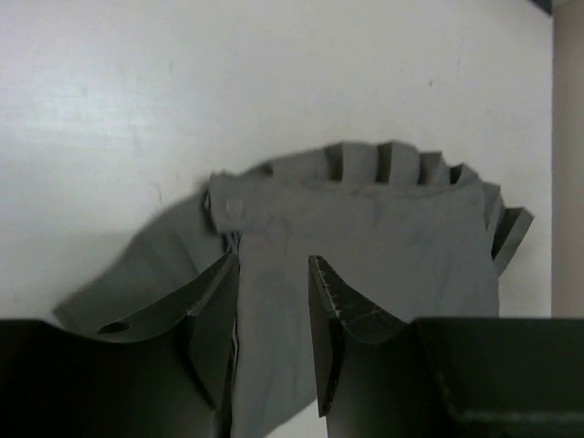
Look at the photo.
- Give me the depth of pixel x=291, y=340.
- About 28.3 centimeters
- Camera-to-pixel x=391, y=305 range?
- About 34.8 centimeters
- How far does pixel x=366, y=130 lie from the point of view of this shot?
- About 35.4 centimeters
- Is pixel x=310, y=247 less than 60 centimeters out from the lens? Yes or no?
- Yes
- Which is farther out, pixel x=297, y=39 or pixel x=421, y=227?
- Pixel x=421, y=227
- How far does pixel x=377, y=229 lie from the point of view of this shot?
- About 33.4 centimeters
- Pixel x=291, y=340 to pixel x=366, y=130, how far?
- About 21.1 centimeters
